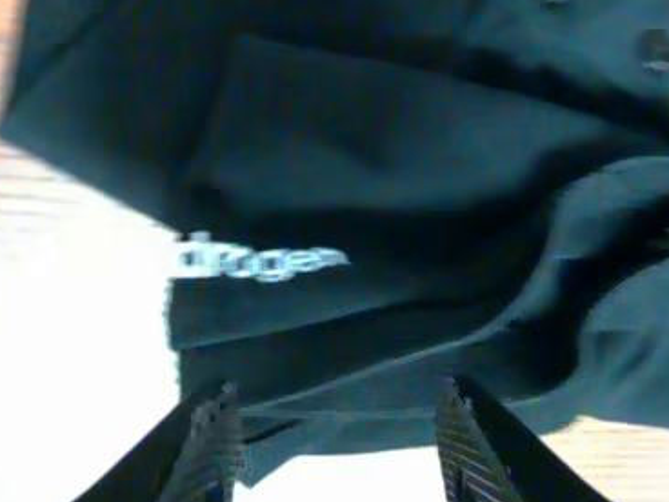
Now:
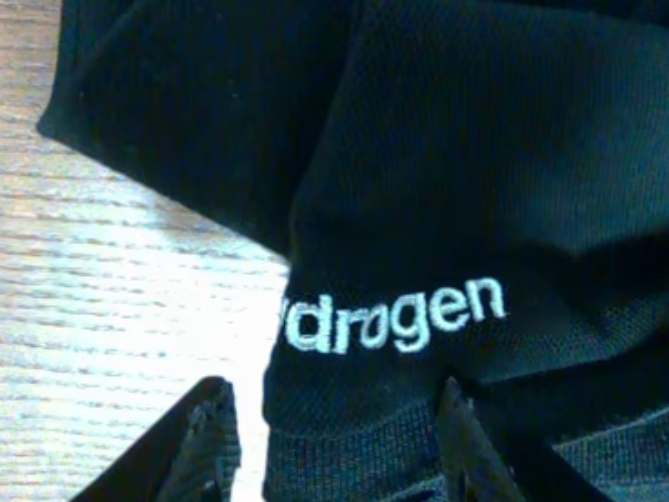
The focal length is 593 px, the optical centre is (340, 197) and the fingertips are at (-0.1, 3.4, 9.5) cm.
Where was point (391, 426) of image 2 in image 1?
[254, 339]
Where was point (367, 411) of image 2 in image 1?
[235, 324]
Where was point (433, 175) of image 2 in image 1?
[289, 172]
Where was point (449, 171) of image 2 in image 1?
[301, 170]
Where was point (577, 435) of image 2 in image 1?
[390, 357]
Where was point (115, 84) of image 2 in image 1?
[59, 102]
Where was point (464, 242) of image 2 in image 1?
[307, 214]
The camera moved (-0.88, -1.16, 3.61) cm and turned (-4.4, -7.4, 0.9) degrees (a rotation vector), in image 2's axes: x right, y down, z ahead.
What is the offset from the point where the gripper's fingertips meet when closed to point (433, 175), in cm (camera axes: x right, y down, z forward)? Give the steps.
Match in image 1: (289, 172)
Lens distortion: small
With the camera's turn undone = (289, 172) rotated by (4.4, 7.4, -0.9) degrees = (365, 126)
Disparity in x = 365 - 433 = -68 px
Pixels from centre = 365 - 340 = 25 px
Depth = (focal length * move right - pixels from centre * move ahead) / disparity = (593 * (-0.88) - 25 * 3.61) / (-68) = (-521.84 - 90.25) / (-68) = -612.09 / (-68) = 9.0 cm
Right of the camera = (x - centre x) * depth / focal length = (433 - 340) * 9.0 / 593 = 1.4 cm
Down from the camera = (y - centre y) * depth / focal length = (175 - 197) * 9.0 / 593 = -0.3 cm
Offset = (right, down, depth) - fingertips = (1.4, -0.3, 9.0) - (-0.1, 3.4, 9.5) = (1.5, -3.7, -0.5) cm
If I closed now, would that point be between the fingertips? no
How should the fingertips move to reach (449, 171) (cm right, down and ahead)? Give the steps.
Match in image 1: (301, 170)
Lens distortion: small
With the camera's turn undone = (301, 170) rotated by (4.4, 7.4, -0.9) degrees = (377, 124)
Disparity in x = 377 - 449 = -72 px
Pixels from centre = 377 - 340 = 37 px
Depth = (focal length * move right - pixels from centre * move ahead) / disparity = (593 * (-0.88) - 37 * 3.61) / (-72) = (-521.84 - 133.57) / (-72) = -655.41 / (-72) = 9.1 cm
Right of the camera = (x - centre x) * depth / focal length = (449 - 340) * 9.1 / 593 = 1.7 cm
Down from the camera = (y - centre y) * depth / focal length = (171 - 197) * 9.1 / 593 = -0.4 cm
Offset = (right, down, depth) - fingertips = (1.7, -0.4, 9.1) - (-0.1, 3.4, 9.5) = (1.8, -3.8, -0.4) cm
If I closed now, would that point be between the fingertips? no
